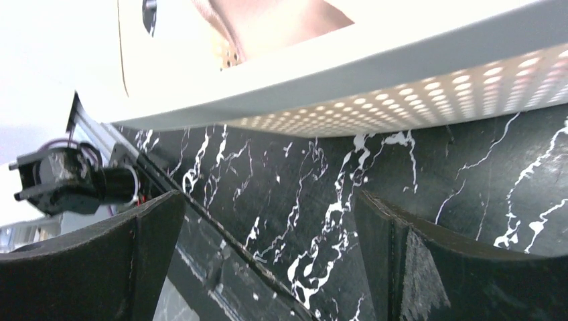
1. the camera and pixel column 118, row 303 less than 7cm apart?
nope
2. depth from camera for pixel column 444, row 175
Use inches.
8.9in
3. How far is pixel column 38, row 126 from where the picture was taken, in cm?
60.4cm
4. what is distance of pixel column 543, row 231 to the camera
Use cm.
19.2cm
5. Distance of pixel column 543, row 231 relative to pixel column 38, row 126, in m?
0.814m
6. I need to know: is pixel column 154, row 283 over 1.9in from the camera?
yep
